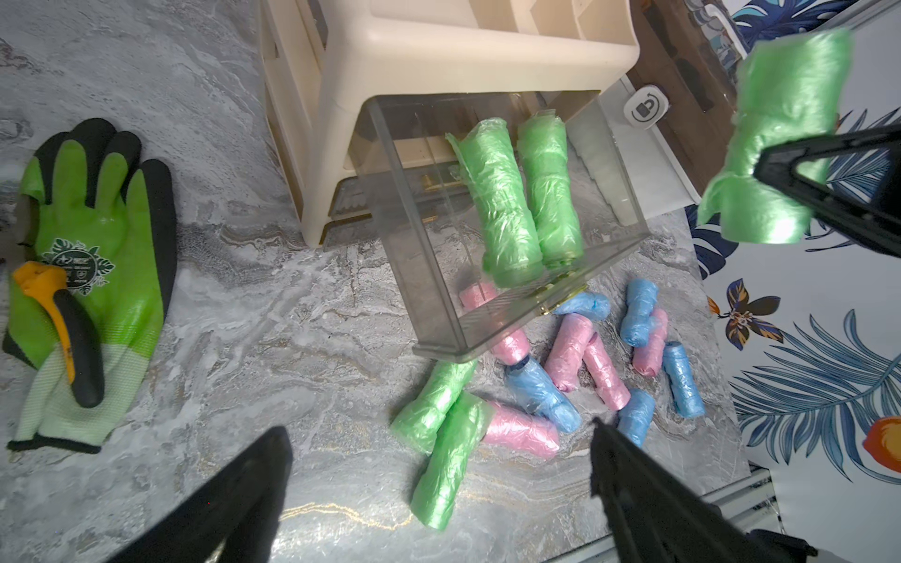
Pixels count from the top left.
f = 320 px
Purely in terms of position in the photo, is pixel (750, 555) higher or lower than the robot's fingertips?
Lower.

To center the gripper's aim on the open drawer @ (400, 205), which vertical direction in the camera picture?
Up.

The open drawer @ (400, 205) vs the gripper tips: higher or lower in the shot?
Higher.

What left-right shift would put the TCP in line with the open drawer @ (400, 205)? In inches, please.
Left by 0.8 in.

